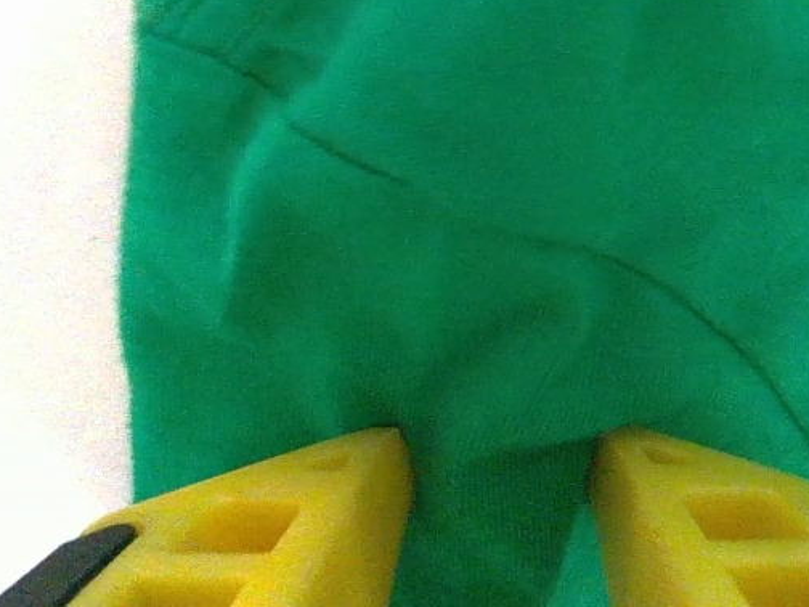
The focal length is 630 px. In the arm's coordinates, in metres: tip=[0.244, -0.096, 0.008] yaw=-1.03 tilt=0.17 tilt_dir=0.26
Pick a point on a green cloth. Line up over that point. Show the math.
Green cloth: pixel (541, 142)
Spot straight below the gripper: (491, 455)
Error right in the image ≈ 0.008 m
Error up in the image ≈ 0.045 m
Image right, in the arm's axes = (cos(yaw), sin(yaw)) = (cos(-1.03), sin(-1.03)) = (0.515, -0.857)
Image up, in the arm's axes = (-sin(yaw), cos(yaw)) = (0.857, 0.515)
Move = error right × image right + error up × image up = 0.008 × (0.515, -0.857) + 0.045 × (0.857, 0.515) = (0.043, 0.016) m
Goal = tip + move = (0.244, -0.096) + (0.043, 0.016) = (0.287, -0.080) m
Length of the move = √(0.043² + 0.016²) = 0.046 m
Lined up before moving (within 0.02 m)? 0.046 ≥ 0.02, so no
